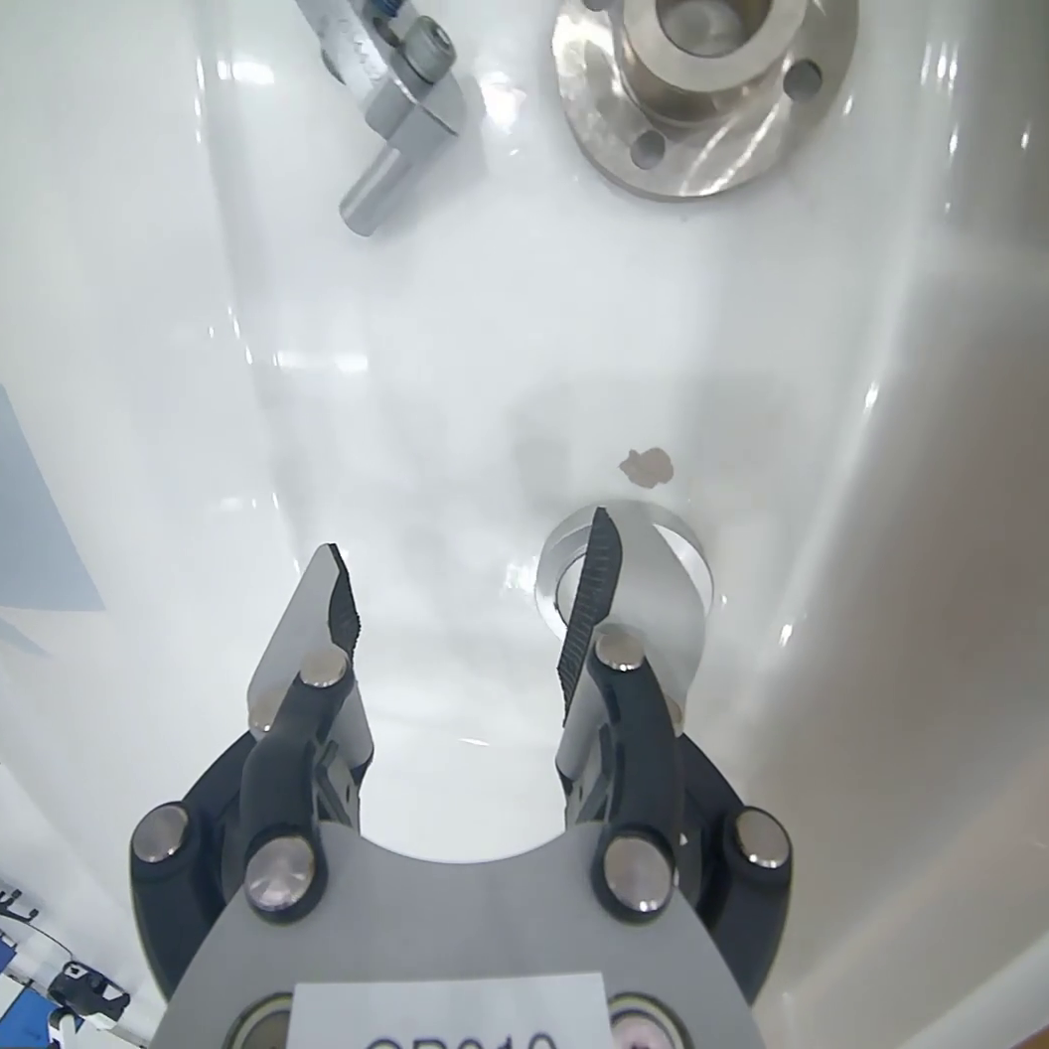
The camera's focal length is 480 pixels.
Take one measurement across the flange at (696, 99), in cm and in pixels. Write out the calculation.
Physical size ≈ 5.4 cm
Opposite edges: (562, 99), (833, 99)
Apparent size = 833 - 562 = 271 px
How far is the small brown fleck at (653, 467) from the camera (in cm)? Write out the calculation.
Physical size ≈ 1.4 cm
Opposite edges: (622, 470), (673, 466)
Apparent size = √((673 - 622)² + (470 - 466)²) = 51 px
Depth = focal length × physical size / apparent size = 480 × 1.4 / 51 = 13.2 cm
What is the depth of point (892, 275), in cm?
10.0
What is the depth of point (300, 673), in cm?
8.5
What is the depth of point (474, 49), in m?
0.10
